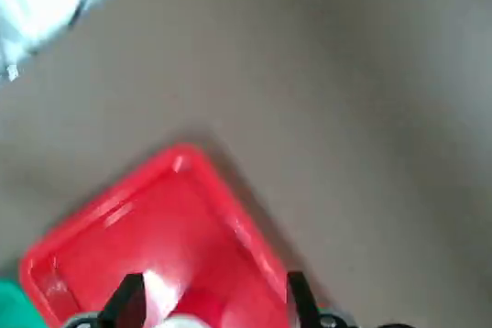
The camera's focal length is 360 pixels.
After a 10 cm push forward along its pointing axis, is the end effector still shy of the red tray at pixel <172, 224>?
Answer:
Yep.
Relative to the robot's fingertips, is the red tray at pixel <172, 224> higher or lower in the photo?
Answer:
The red tray at pixel <172, 224> is higher in the photo.
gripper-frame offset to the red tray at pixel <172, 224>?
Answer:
The gripper should go 2.7 in to the left, 2.1 in down and 10.0 in forward.
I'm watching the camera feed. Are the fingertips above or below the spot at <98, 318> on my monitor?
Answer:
The fingertips appear above the spot at <98, 318> in the photo.
